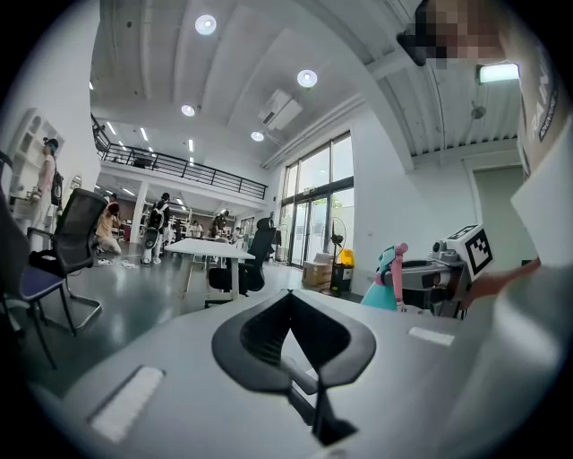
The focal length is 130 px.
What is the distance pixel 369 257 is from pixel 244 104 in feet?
20.080

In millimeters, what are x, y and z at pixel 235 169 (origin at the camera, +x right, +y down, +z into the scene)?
(-2314, -2554, 5480)

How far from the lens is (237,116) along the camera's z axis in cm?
423.1

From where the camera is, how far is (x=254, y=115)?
4.235 metres

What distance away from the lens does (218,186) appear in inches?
195.12

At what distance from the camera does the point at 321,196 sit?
12.944 ft

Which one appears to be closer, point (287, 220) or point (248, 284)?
point (248, 284)

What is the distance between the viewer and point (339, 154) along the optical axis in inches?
142.85

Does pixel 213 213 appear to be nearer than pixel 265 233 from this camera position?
No

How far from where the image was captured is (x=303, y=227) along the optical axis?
4.427 metres

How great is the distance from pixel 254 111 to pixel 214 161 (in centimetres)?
258.4

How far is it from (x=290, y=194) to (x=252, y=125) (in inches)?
130.90

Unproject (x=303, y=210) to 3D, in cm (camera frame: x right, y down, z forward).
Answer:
(52.3, -59.4, 451.8)

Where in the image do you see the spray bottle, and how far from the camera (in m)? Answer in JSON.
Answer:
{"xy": [389, 280], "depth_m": 0.168}

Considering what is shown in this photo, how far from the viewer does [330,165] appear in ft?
12.409

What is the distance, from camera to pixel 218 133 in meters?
4.750

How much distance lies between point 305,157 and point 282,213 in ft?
7.963

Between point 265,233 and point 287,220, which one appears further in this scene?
point 287,220
